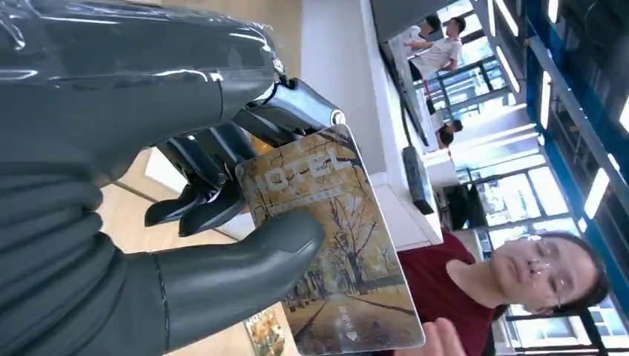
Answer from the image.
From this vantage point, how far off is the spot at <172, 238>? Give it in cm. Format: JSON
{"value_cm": 36.0}

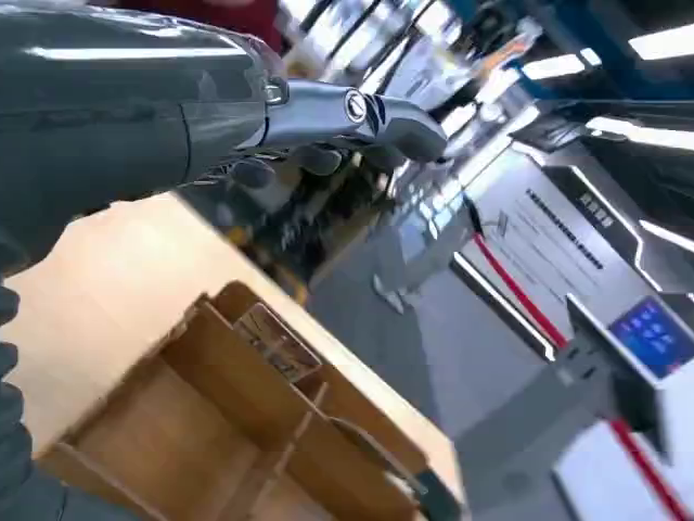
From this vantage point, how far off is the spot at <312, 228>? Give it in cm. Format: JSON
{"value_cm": 217.3}

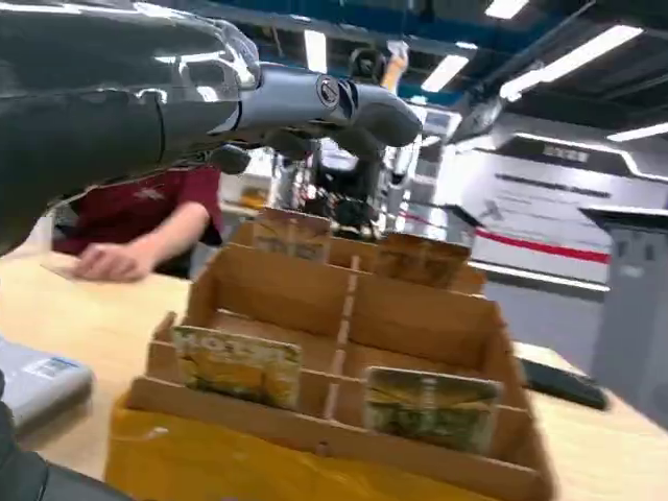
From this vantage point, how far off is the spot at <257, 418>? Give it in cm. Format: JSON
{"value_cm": 20.1}

